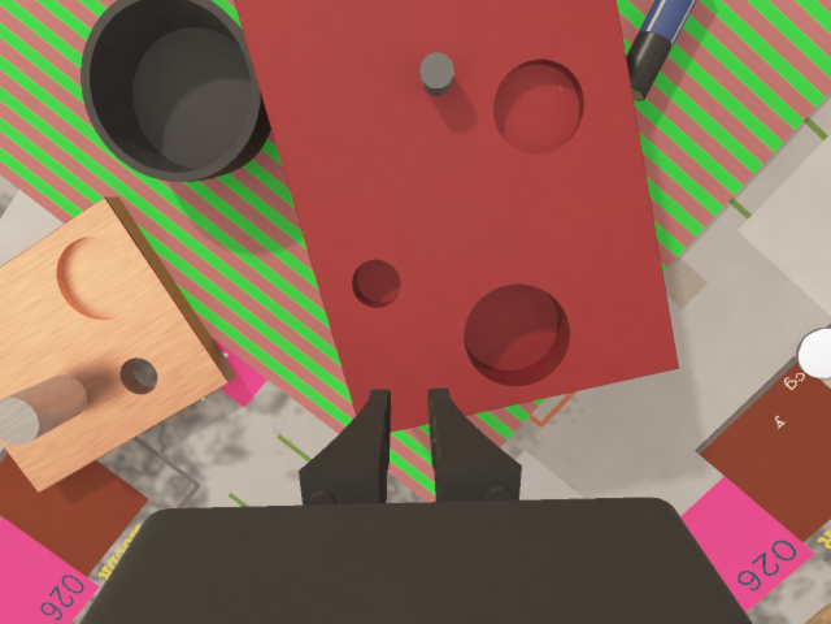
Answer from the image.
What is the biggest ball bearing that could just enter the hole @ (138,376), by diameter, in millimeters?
18 mm
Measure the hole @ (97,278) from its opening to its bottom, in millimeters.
4 mm
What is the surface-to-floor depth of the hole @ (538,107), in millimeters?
6 mm
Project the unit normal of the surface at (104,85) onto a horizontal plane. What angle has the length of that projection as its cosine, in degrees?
6°
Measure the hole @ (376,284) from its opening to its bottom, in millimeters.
10 mm
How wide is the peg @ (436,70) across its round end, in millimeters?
10 mm
